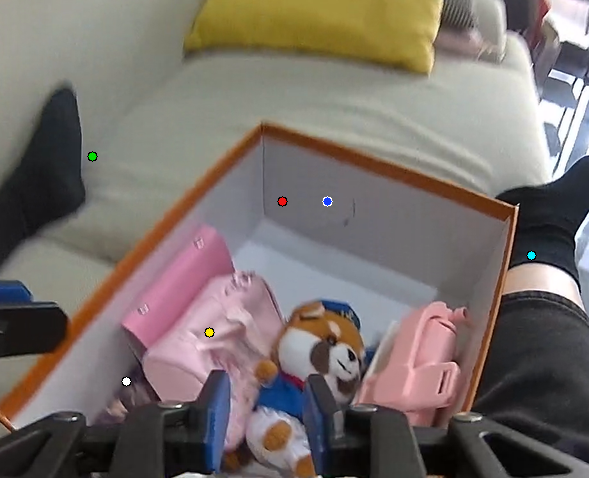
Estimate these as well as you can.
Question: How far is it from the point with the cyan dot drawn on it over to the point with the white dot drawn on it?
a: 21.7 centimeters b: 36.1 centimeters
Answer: b: 36.1 centimeters

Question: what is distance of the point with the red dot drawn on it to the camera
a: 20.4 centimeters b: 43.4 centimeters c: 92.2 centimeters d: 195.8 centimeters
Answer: b: 43.4 centimeters

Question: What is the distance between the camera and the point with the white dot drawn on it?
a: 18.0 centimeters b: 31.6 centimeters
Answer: b: 31.6 centimeters

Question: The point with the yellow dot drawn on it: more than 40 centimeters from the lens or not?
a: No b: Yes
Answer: a: No

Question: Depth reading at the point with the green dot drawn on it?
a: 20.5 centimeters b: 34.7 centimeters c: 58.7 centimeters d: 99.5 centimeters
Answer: c: 58.7 centimeters

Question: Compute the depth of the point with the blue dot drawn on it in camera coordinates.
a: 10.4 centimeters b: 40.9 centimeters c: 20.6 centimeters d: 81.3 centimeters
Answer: b: 40.9 centimeters

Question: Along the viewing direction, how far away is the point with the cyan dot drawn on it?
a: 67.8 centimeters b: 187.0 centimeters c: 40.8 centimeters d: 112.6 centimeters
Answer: c: 40.8 centimeters

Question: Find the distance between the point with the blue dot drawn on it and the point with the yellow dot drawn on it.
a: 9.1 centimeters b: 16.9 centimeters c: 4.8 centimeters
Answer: b: 16.9 centimeters

